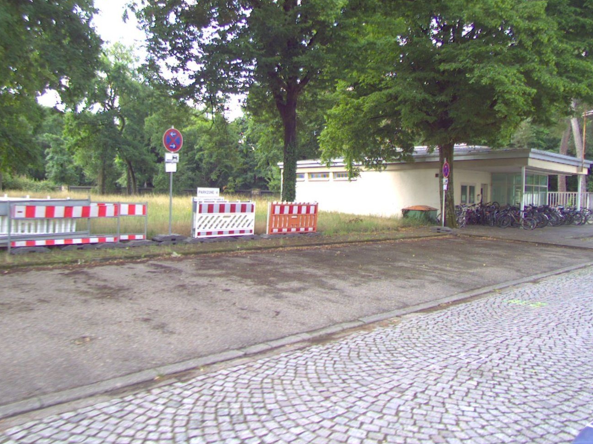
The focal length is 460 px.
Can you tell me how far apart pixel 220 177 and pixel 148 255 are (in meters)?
45.7

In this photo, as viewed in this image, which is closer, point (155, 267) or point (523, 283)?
point (155, 267)

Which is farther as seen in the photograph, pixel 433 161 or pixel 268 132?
pixel 433 161

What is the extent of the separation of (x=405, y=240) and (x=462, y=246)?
1.88m

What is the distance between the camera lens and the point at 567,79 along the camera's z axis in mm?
16423

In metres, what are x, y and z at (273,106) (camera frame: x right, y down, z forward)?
(-0.81, -3.96, 15.99)

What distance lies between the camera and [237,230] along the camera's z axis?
1320cm

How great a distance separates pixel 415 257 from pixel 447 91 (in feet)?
28.2

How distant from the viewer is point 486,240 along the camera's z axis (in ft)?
58.3

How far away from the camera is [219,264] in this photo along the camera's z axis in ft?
30.4

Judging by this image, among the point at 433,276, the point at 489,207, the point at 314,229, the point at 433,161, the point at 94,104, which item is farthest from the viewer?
the point at 94,104

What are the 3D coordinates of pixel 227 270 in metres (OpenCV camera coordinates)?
(-1.35, 0.90, 8.75)

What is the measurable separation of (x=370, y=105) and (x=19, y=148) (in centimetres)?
2511

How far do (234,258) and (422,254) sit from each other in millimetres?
5379

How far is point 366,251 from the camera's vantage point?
12.8 metres

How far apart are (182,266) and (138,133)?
185ft

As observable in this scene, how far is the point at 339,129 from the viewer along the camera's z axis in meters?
22.6

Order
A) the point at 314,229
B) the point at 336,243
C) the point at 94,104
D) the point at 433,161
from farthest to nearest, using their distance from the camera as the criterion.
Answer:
the point at 94,104
the point at 433,161
the point at 314,229
the point at 336,243

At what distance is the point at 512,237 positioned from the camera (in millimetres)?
18587

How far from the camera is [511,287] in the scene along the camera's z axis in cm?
923

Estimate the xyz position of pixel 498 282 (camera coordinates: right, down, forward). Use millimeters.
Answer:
(3793, 1101, 9339)

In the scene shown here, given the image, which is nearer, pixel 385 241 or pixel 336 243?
pixel 336 243

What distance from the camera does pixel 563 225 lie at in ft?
87.5
